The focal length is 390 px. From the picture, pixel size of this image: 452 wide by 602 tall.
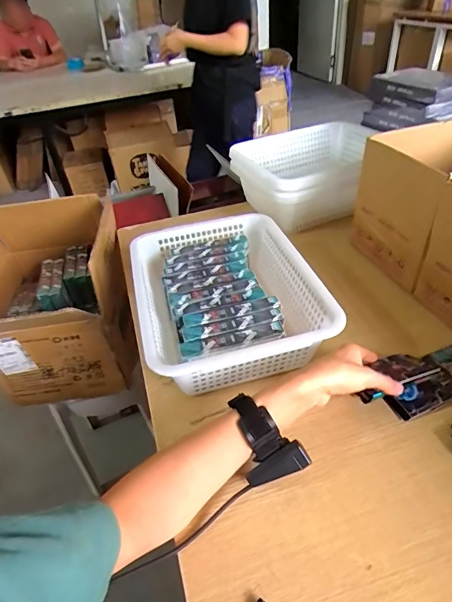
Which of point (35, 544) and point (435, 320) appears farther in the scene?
point (435, 320)

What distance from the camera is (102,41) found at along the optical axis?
2.185 m

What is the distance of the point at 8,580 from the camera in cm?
27.3

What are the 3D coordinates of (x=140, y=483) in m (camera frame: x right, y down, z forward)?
(-0.088, 0.187, 0.397)

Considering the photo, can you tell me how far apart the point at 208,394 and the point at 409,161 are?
1.564ft

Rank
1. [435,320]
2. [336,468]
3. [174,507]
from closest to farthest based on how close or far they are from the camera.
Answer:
[174,507], [336,468], [435,320]

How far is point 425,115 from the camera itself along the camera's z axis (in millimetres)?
801

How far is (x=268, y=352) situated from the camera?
18.82 inches

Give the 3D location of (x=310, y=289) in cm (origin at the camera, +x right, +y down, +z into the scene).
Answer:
(12.6, -1.7, 57.8)

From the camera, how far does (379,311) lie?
0.656 metres

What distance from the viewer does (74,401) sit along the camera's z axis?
0.951m

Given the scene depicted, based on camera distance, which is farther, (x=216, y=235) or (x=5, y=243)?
(x=5, y=243)

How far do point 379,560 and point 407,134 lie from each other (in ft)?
2.161

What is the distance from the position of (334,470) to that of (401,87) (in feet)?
2.693

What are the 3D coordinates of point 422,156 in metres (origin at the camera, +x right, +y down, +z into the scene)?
(0.371, -0.273, 0.730)

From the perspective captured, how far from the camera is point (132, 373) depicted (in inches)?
37.16

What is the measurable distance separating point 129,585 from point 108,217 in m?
0.964

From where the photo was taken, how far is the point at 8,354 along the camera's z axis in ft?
2.696

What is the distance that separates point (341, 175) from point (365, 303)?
0.289 meters

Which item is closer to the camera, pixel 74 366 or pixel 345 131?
pixel 74 366

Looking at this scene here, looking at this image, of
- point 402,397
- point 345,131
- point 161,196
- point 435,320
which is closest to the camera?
point 402,397

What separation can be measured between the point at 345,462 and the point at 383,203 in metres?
0.449

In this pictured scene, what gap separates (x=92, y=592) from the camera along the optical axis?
13.86 inches
